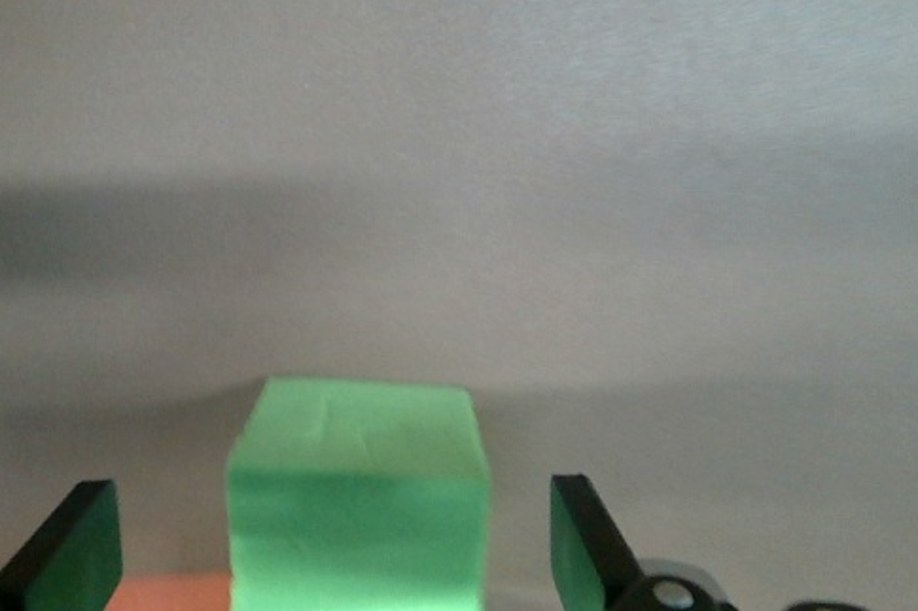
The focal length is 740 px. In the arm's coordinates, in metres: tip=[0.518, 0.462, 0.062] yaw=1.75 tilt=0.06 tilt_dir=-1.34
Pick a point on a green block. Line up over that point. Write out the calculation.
Green block: pixel (356, 477)
Where the gripper would land: (336, 486)
Offset right in the picture ≈ 0.006 m
Offset up in the picture ≈ 0.003 m
Picture right, in the arm's axes = (cos(yaw), sin(yaw)) = (cos(1.75), sin(1.75)) = (-0.178, 0.984)
Picture up, in the arm's axes = (-sin(yaw), cos(yaw)) = (-0.984, -0.178)
Move = offset right * picture right + offset up * picture up = 0.006 * (-0.178, 0.984) + 0.003 * (-0.984, -0.178) = (-0.004, 0.005) m
Target = tip + move = (0.518, 0.462) + (-0.004, 0.005) = (0.514, 0.467) m
Length of the move = sqrt((-0.004)^2 + 0.005^2) = 0.006 m
Lined up already (within 0.02 m)? 0.006 < 0.02, so yes
